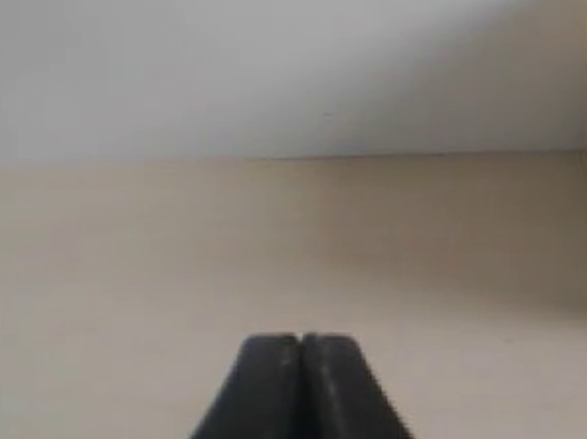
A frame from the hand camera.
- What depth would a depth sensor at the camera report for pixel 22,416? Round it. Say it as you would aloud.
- Forty-six centimetres
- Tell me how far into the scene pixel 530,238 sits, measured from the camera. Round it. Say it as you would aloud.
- Fifty-eight centimetres
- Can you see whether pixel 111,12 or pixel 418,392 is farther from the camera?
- Pixel 111,12
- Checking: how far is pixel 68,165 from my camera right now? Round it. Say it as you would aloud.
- Seventy-one centimetres
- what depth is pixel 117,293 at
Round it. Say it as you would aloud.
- Fifty-five centimetres
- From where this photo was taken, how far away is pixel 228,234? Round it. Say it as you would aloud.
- Sixty centimetres
